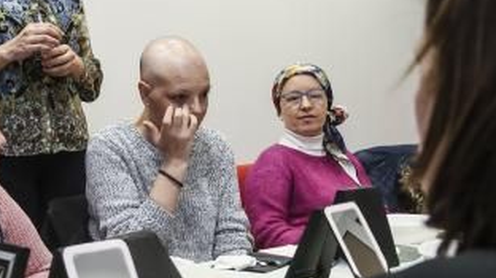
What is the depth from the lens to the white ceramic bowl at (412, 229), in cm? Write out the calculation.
Edge pixels: (391, 231), (436, 231)
Actual span across the line of sight ≈ 11.2 cm
Span in pixels = 436 − 391 = 45 px
Focal length ≈ 840 px
Distance = focal length × actual span / span in pixels = 840 × 11.2 / 45 = 209.1 cm
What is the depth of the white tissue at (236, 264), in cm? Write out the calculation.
Edge pixels: (213, 263), (255, 262)
Actual span across the line of sight ≈ 9.9 cm
Span in pixels = √((255 − 213)² + (263 − 262)²) = 42 px
Distance = focal length × actual span / span in pixels = 840 × 9.9 / 42 = 198.0 cm
